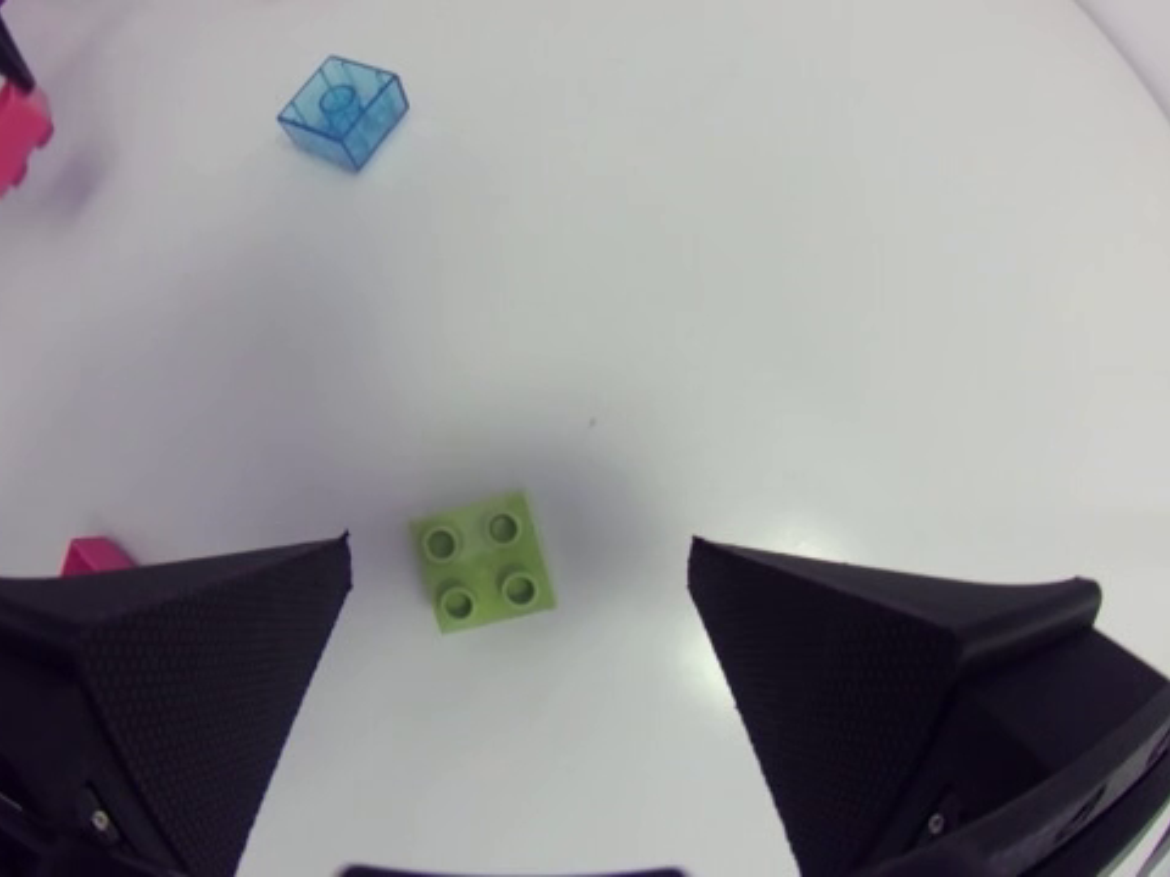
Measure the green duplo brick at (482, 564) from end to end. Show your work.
Actual size ≈ 3.1 cm
Endpoints: (465, 505), (498, 620)
Apparent size = √((498 − 465)² + (620 − 505)²) = 120 px
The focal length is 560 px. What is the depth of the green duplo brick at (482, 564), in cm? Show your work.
Distance from the camera = focal length × actual size / apparent size = 560 × 3.1 / 120 = 14.5 cm
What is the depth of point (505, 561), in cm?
13.8
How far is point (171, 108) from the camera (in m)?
0.187
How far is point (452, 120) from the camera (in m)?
0.176
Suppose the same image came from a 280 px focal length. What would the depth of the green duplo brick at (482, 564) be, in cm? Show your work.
Distance from the camera = focal length × actual size / apparent size = 280 × 3.1 / 120 = 7.2 cm
